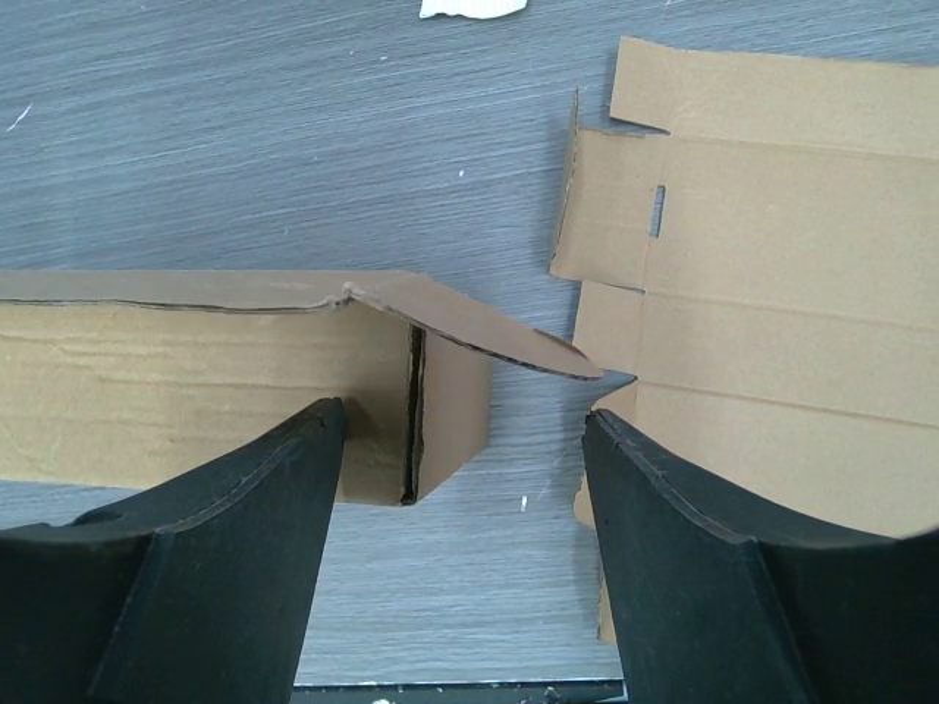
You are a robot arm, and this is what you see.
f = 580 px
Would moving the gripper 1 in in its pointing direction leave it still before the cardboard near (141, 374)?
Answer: Nope
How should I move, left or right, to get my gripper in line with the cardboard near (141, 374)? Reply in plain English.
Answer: Relative to the end effector, the cardboard near (141, 374) falls on the left.
